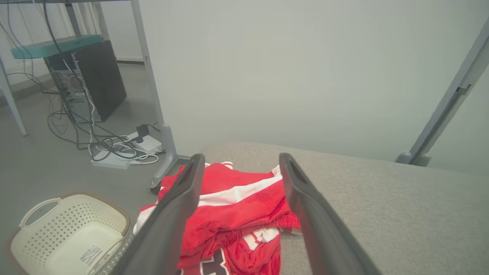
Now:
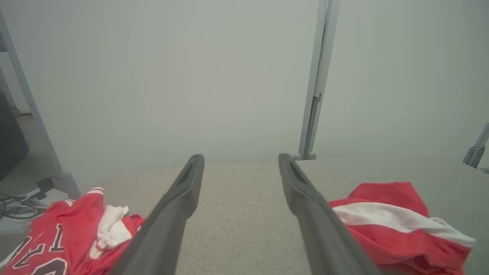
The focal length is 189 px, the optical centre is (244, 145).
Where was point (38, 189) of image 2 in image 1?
[136, 133]
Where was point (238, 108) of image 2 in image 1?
[355, 88]
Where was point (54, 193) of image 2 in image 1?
[149, 139]
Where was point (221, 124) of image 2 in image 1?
[327, 103]
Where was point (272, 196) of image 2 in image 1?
[421, 215]
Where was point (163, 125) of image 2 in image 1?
[265, 95]
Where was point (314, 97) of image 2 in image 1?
[459, 88]
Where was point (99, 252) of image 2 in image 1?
[255, 243]
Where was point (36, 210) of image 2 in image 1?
[135, 151]
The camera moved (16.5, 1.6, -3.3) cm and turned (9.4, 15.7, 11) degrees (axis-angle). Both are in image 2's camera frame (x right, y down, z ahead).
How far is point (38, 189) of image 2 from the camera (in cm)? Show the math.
Match in image 1: (136, 133)
Lens distortion: too large to triangulate
Depth by eye ≈ 91.7 cm
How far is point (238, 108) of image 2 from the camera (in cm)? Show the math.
Match in image 1: (355, 88)
Lens distortion: small
Without the rotation = (355, 88) rotated by (-9.4, -15.7, -11) degrees = (283, 112)
Parallax in x = 283 - 238 = 45 px
Pixels from centre = 283 - 244 = 39 px
Depth = (focal length · move right - pixels from centre · move ahead) / parallax = (189 · 16.5 - 39 · (-3.3)) / 45 = (3118.5 - (-128.7)) / 45 = 3247.2 / 45 = 72.2 cm
